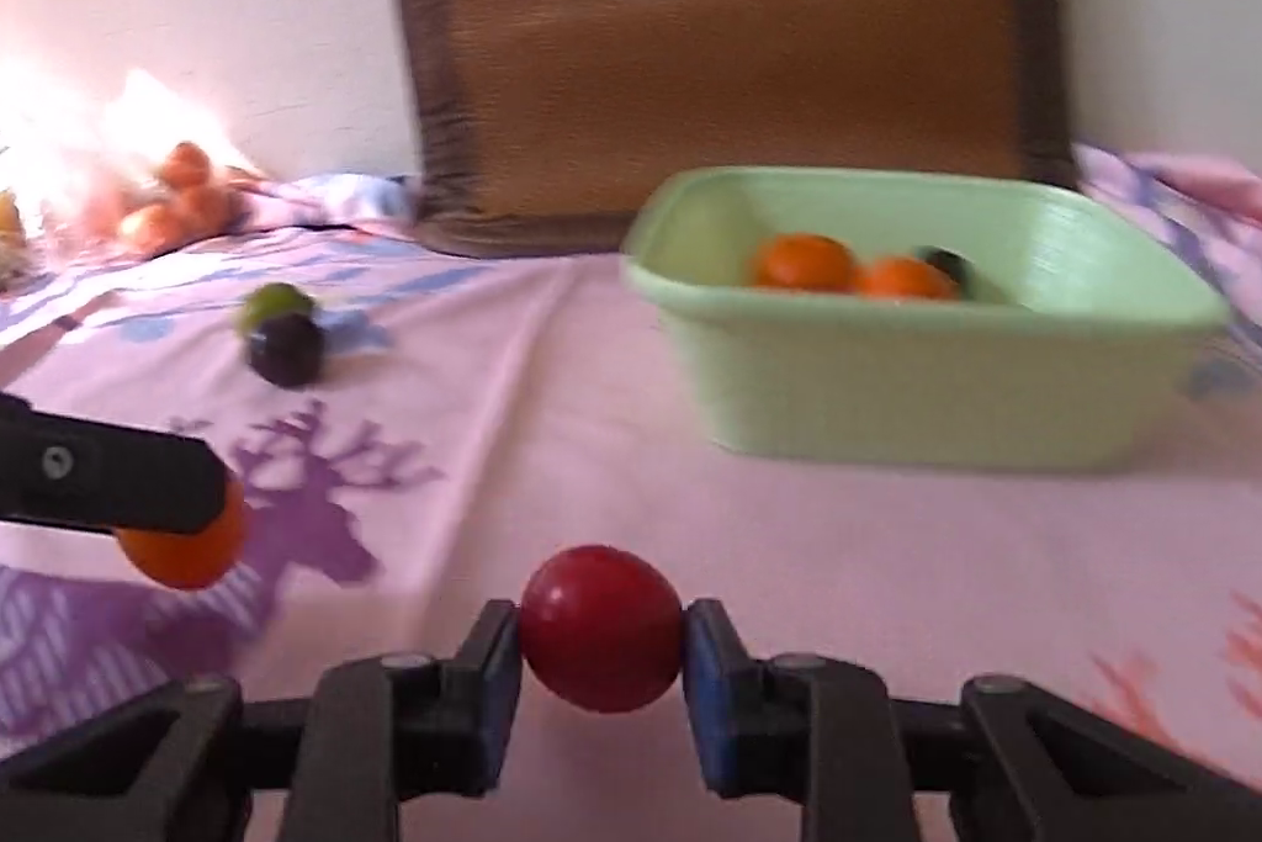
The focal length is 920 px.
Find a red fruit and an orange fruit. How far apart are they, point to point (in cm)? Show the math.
Red fruit: pixel (602, 618), depth ≈ 13.2 cm
Orange fruit: pixel (203, 557), depth ≈ 14.6 cm
Difference in the image plane ≈ 6.8 cm
Depth difference = 14.6 − 13.2 = 1.4 cm
Total distance = √(difference in the image plane² + depth difference²) = √(6.8² + 1.4²) = 6.9 cm
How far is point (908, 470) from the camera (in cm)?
24.8
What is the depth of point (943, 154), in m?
0.49
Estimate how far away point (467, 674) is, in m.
0.10
